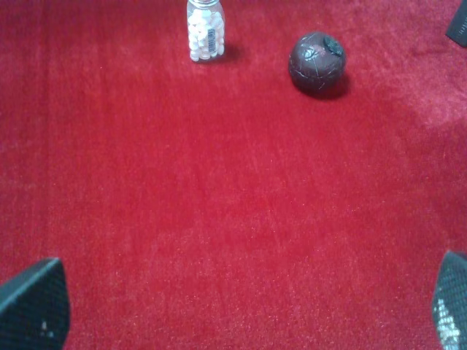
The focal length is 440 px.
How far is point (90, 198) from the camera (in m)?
0.40
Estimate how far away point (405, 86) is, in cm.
49.7
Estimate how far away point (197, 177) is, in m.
0.42
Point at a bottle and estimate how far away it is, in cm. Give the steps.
Pixel: (205, 33)
Endpoints: (187, 30), (224, 30)
Apparent size = 224 - 187 = 37 px
Real size: about 3.9 cm
Depth = focal length * real size / apparent size = 440 * 3.9 / 37 = 46.4 cm
